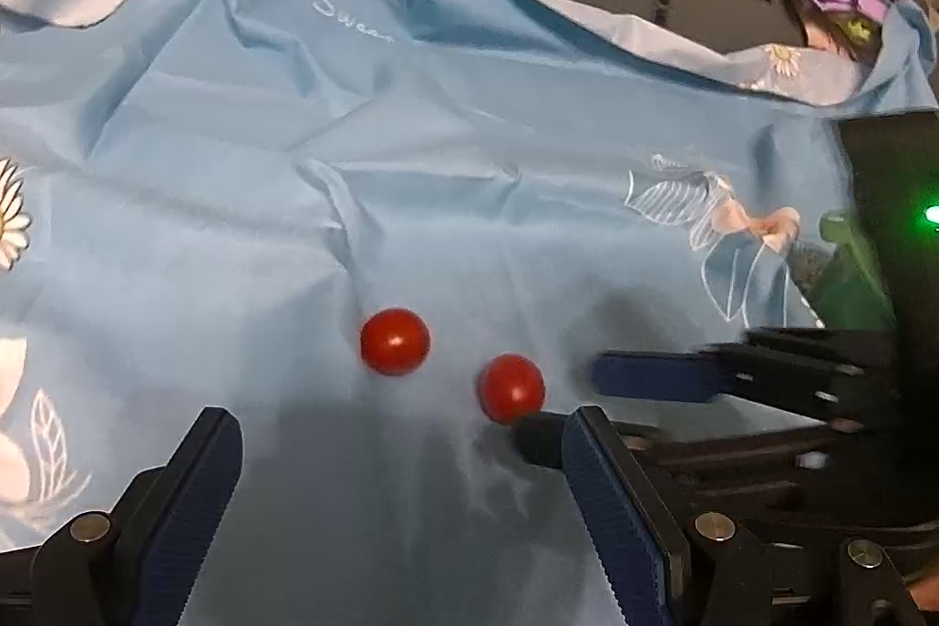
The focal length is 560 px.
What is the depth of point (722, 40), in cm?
59.4
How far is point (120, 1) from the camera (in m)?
0.43
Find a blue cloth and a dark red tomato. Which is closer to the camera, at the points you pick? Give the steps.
Blue cloth: at (250, 118), depth ≈ 33.8 cm
Dark red tomato: at (391, 340), depth ≈ 22.0 cm
Compare the depths: 22.0 < 33.8
Answer: dark red tomato
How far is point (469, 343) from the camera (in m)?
0.25
